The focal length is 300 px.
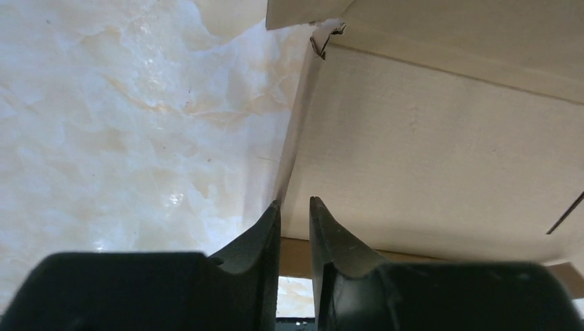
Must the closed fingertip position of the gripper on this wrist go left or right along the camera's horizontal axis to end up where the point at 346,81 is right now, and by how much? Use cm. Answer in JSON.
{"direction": "right", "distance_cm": 2.5}

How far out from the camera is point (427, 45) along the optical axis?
0.140m

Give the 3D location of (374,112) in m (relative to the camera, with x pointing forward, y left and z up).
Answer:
(0.158, -0.042, 0.028)

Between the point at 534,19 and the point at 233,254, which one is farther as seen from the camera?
the point at 534,19

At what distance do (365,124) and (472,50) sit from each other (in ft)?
0.200

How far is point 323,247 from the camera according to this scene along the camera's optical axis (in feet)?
0.290

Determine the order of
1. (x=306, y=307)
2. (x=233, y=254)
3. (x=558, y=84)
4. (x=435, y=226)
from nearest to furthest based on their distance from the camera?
1. (x=233, y=254)
2. (x=558, y=84)
3. (x=435, y=226)
4. (x=306, y=307)

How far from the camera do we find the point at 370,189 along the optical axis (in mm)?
186

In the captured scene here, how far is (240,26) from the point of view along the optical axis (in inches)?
5.24

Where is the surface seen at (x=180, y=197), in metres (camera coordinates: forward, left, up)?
(0.184, 0.072, -0.020)

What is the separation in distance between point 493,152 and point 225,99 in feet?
0.517

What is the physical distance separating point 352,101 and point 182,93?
86 millimetres

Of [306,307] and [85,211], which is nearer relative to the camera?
[85,211]

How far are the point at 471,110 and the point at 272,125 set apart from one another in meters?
0.109

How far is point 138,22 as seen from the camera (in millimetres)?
130

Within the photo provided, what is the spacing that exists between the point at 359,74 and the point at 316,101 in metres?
0.025

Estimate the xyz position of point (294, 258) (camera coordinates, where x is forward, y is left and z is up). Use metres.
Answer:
(0.196, 0.002, -0.061)

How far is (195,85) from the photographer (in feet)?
0.480

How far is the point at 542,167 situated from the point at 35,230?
32.8 centimetres

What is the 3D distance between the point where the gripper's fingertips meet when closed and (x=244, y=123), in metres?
0.051

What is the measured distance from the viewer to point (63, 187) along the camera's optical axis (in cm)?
17.5

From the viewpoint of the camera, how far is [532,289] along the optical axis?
0.032m

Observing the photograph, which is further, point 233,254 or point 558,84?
point 558,84

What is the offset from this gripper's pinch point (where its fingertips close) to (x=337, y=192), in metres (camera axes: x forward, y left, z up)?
(0.037, -0.025, 0.002)

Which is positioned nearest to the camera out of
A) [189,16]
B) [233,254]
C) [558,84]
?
[233,254]

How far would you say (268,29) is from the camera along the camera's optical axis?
0.134 m

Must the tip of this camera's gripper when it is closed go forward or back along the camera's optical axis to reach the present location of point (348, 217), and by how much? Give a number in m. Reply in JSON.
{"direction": "forward", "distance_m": 0.048}
